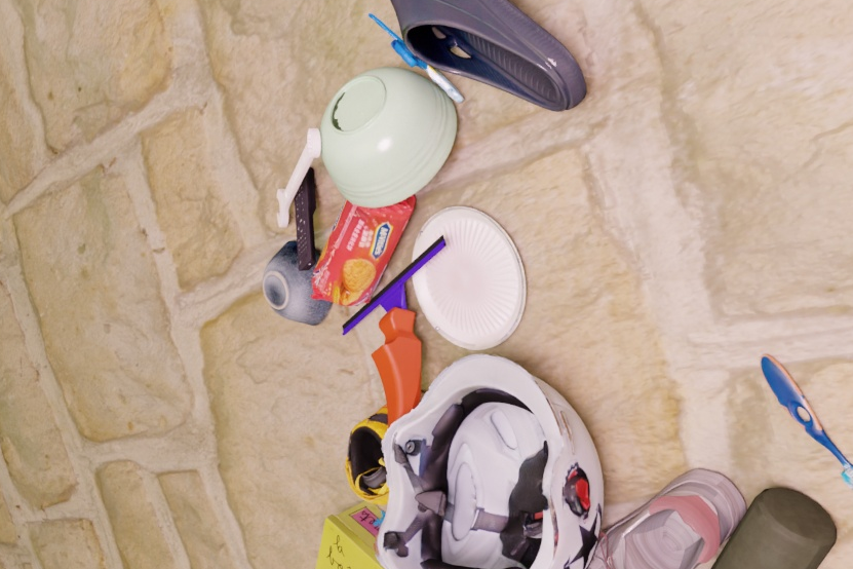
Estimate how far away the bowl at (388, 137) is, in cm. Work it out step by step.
Opposite edges: (388, 67), (388, 206)
Actual size across the line of sight ≈ 14.1 cm
Size in pixels = 206 − 67 = 139 px
Focal length ≈ 940 px
Distance = focal length × actual size ÷ size in pixels = 940 × 14.1 ÷ 139 = 95.4 cm
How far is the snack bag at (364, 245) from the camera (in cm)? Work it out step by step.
Opposite edges: (399, 202), (349, 307)
Actual size across the line of sight ≈ 13.2 cm
Size in pixels = √((399 − 349)² + (307 − 202)²) = 116 px
Distance = focal length × actual size ÷ size in pixels = 940 × 13.2 ÷ 116 = 107.0 cm
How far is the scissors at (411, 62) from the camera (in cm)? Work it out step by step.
Opposite edges: (368, 16), (463, 102)
Actual size across the line of sight ≈ 12.6 cm
Size in pixels = √((463 − 368)² + (102 − 16)²) = 128 px
Distance = focal length × actual size ÷ size in pixels = 940 × 12.6 ÷ 128 = 92.5 cm
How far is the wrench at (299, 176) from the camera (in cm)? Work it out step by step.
Opposite edges: (319, 130), (277, 223)
Actual size across the line of sight ≈ 11.7 cm
Size in pixels = √((319 − 277)² + (223 − 130)²) = 102 px
Distance = focal length × actual size ÷ size in pixels = 940 × 11.7 ÷ 102 = 107.8 cm
